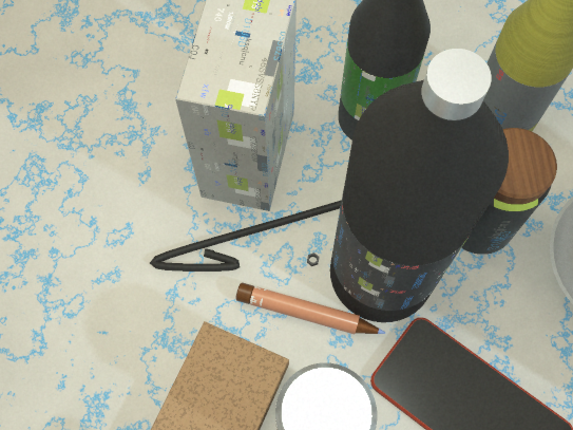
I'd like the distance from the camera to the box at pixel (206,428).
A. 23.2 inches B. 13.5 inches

A

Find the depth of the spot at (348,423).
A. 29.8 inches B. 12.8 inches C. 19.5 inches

C

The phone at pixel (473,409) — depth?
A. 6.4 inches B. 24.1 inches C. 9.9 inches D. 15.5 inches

B

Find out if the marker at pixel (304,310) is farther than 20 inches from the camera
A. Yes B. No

A

